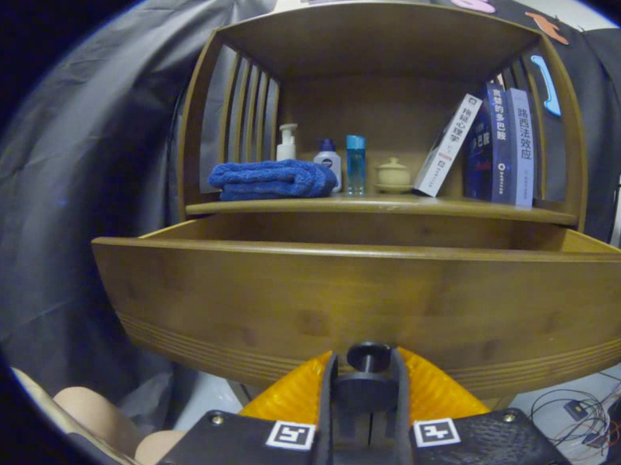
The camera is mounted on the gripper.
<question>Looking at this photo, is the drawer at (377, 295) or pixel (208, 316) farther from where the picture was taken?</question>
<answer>pixel (208, 316)</answer>
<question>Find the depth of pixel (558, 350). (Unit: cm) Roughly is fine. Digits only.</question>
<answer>10</answer>
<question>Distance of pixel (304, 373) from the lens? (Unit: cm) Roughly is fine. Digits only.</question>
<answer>11</answer>
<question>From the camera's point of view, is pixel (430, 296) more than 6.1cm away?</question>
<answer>Yes.</answer>
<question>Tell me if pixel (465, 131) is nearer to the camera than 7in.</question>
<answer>No.</answer>
